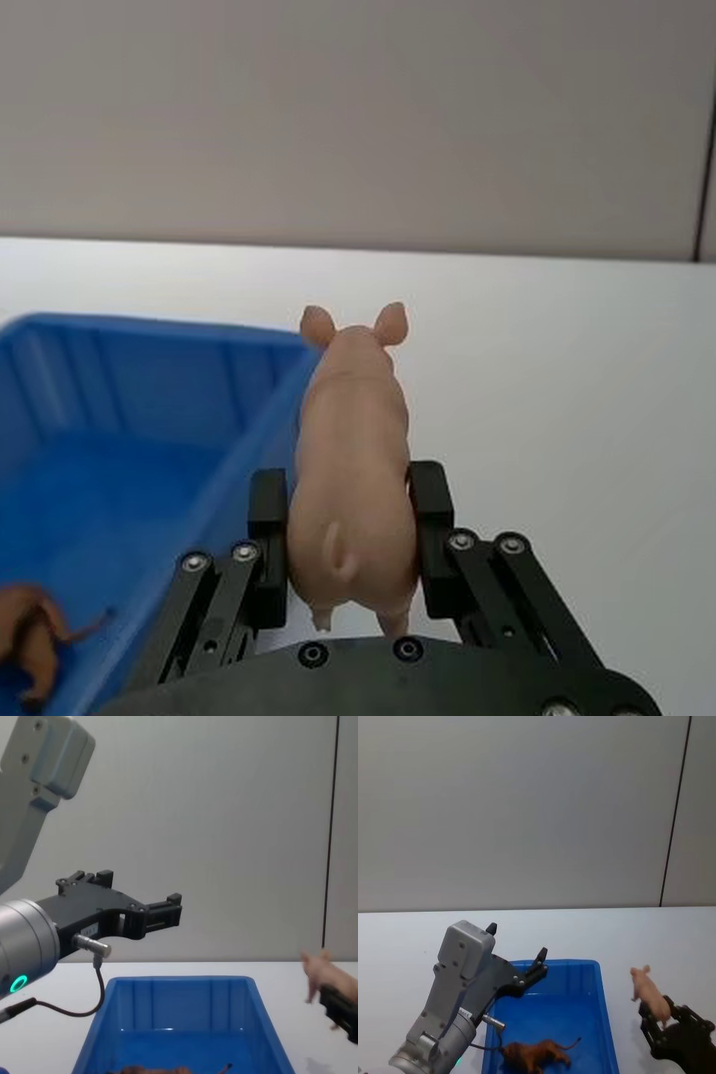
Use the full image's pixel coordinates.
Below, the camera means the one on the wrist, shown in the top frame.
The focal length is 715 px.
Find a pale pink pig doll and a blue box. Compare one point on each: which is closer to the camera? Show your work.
Pale pink pig doll: pixel (351, 461), depth ≈ 16.2 cm
Blue box: pixel (187, 371), depth ≈ 35.1 cm
Comparison: 16.2 < 35.1
Closer: pale pink pig doll
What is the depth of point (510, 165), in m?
0.519
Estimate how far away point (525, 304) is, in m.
0.471
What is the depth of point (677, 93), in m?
0.461
